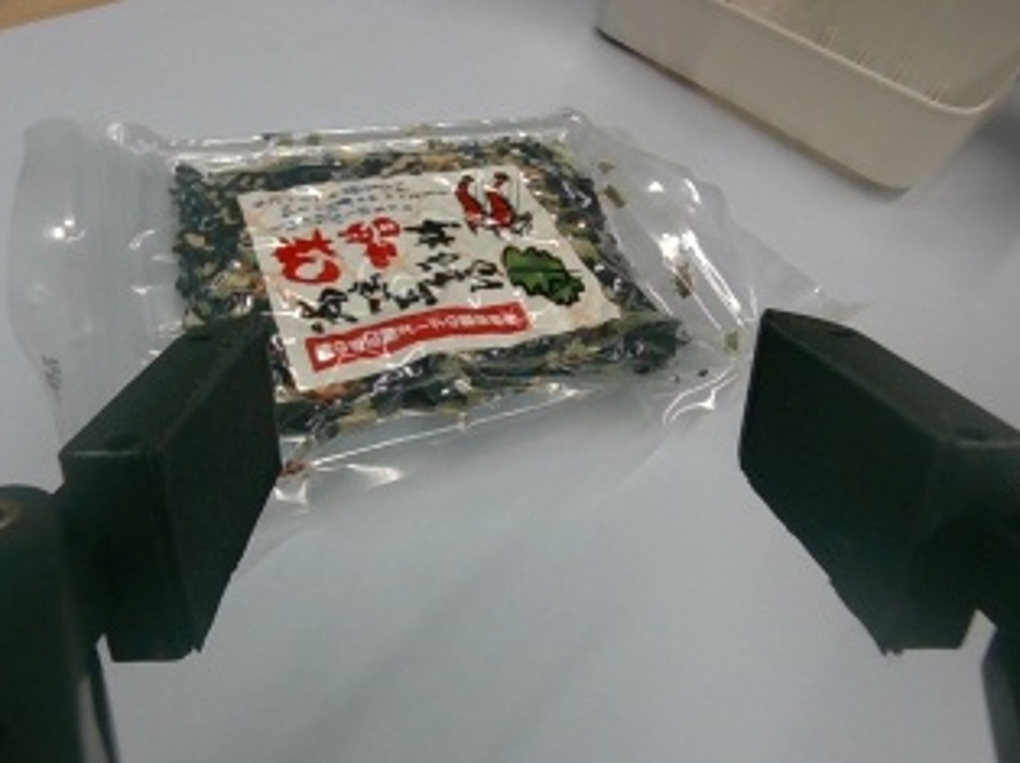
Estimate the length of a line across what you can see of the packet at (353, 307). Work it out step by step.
Real span: about 30.9 cm
Endpoints: (11, 314), (816, 299)
Span in pixels = sqrt((816 - 11)^2 + (314 - 299)^2) = 805 px
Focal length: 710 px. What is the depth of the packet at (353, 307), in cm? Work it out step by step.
Depth = focal length * real span / span in pixels = 710 * 30.9 / 805 = 27.3 cm
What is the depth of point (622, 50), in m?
0.42
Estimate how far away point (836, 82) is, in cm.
34.5
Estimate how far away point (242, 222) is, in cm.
26.5
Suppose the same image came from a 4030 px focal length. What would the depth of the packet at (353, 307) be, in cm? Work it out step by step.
Depth = focal length * real span / span in pixels = 4030 * 30.9 / 805 = 154.7 cm
